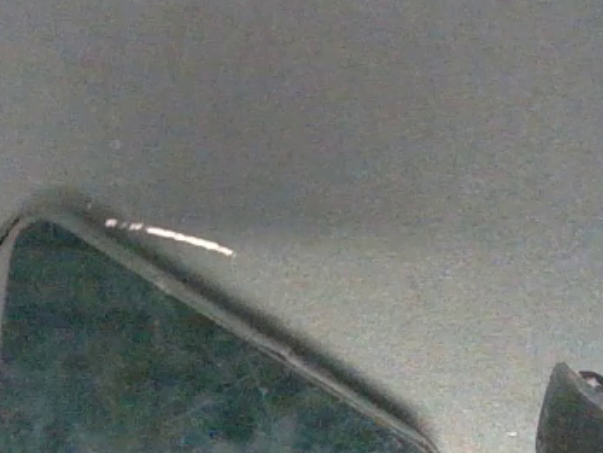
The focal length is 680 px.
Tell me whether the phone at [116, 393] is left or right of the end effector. I'm going with left.
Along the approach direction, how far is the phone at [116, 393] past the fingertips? Estimated 78 millimetres.
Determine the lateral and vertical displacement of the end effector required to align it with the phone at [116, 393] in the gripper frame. It's 33 millimetres left and 72 millimetres down in the gripper's frame.
